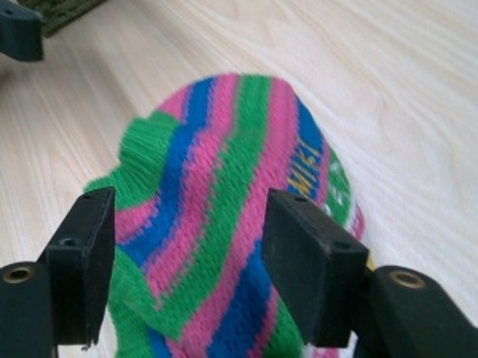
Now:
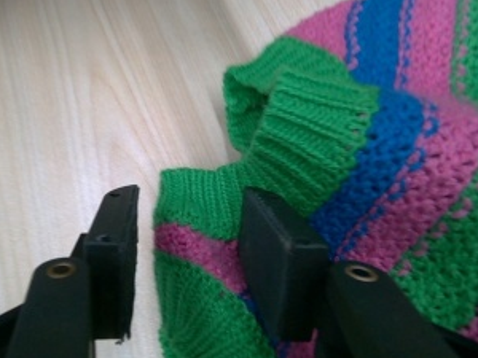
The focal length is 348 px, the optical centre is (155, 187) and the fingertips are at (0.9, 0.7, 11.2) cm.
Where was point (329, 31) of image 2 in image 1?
[176, 105]
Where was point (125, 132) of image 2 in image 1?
[73, 183]
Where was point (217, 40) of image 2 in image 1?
[124, 119]
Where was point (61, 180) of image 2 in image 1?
[35, 221]
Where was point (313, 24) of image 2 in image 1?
[169, 102]
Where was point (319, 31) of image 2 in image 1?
[171, 105]
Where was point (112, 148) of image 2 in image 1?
[66, 195]
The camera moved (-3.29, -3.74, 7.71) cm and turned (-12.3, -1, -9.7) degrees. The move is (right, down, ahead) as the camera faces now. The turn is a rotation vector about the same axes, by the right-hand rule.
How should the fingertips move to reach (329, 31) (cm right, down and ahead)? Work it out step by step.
Match in image 1: (176, 105)
Lens distortion: small
Corrected for the turn = (176, 105) rotated by (12.3, 1, 9.7) degrees = (205, 27)
Shift in x = 205 - 329 = -124 px
Pixels from centre = 205 - 155 = 50 px
Depth = (focal length * move right - pixels from centre * move ahead) / shift = (348 * (-3.29) - 50 * 7.71) / (-124) = (-1144.92 - 385.5) / (-124) = -1530.42 / (-124) = 12.3 cm
Right of the camera = (x - centre x) * depth / focal length = (329 - 155) * 12.3 / 348 = 6.2 cm
Down from the camera = (y - centre y) * depth / focal length = (31 - 187) * 12.3 / 348 = -5.5 cm
From the fingertips = (right, down, depth) - fingertips = (6.2, -5.5, 12.3) - (0.9, 0.7, 11.2) = (5.3, -6.2, 1.1) cm
If I closed now, would that point be between the fingertips? no
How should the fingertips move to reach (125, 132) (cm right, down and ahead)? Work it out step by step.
Match in image 1: (73, 183)
Lens distortion: small
Corrected for the turn = (73, 183) rotated by (12.3, 1, 9.7) degrees = (85, 94)
Shift in x = 85 - 125 = -40 px
Pixels from centre = 85 - 155 = -70 px
Depth = (focal length * move right - pixels from centre * move ahead) / shift = (348 * (-3.29) - (-70) * 7.71) / (-40) = (-1144.92 - (-539.7)) / (-40) = -605.22 / (-40) = 15.1 cm
Right of the camera = (x - centre x) * depth / focal length = (125 - 155) * 15.1 / 348 = -1.3 cm
Down from the camera = (y - centre y) * depth / focal length = (132 - 187) * 15.1 / 348 = -2.4 cm
From the fingertips = (right, down, depth) - fingertips = (-1.3, -2.4, 15.1) - (0.9, 0.7, 11.2) = (-2.2, -3.1, 3.9) cm
If I closed now, would that point be between the fingertips? no
